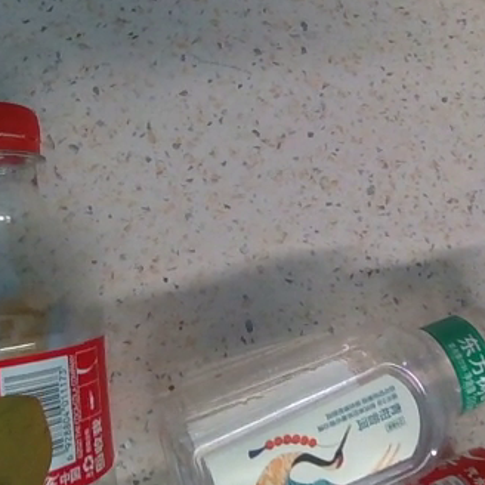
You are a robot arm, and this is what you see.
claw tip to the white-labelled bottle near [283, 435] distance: 11.0 cm
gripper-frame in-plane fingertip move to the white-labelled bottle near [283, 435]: left 1.6 cm and down 8.1 cm
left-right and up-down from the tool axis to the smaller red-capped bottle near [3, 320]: left 10.3 cm and down 3.7 cm
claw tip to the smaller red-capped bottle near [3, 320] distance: 13.3 cm
